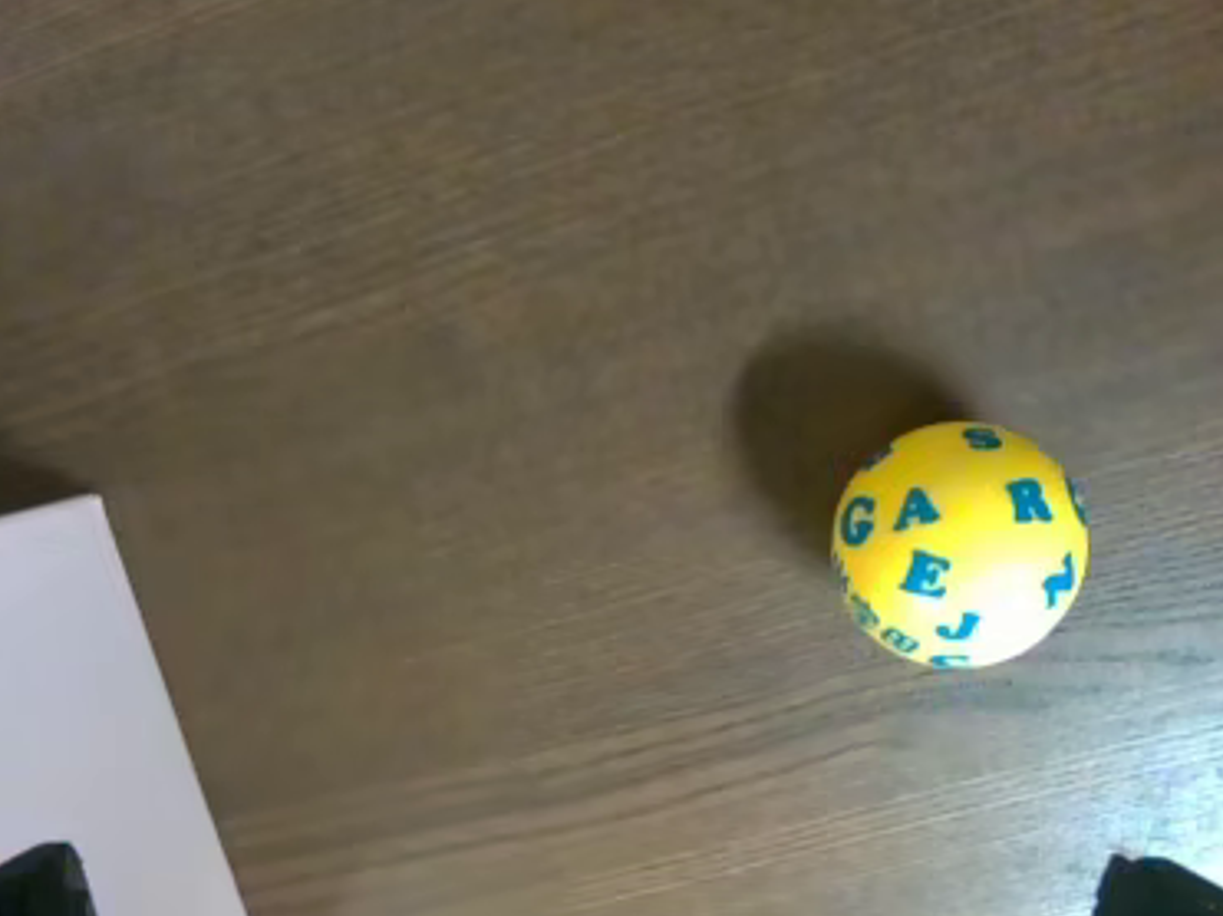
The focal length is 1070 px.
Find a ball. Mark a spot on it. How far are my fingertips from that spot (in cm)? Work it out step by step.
Where the fingertips would meet: pixel (604, 906), depth ≈ 9.5 cm
Ball: pixel (957, 555), depth ≈ 26.1 cm
Forward = object depth - fingertip depth = 26.1 - 9.5 = 16.6 cm
Right of the fingertips ≈ 8.6 cm
Down from the fingertips ≈ -2.5 cm
Total distance = √(forward² + right² + down²) = √(16.6² + 8.6² + (-2.5)²) = 18.9 cm
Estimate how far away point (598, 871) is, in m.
0.349
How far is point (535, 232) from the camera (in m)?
0.319
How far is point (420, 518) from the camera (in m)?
0.335
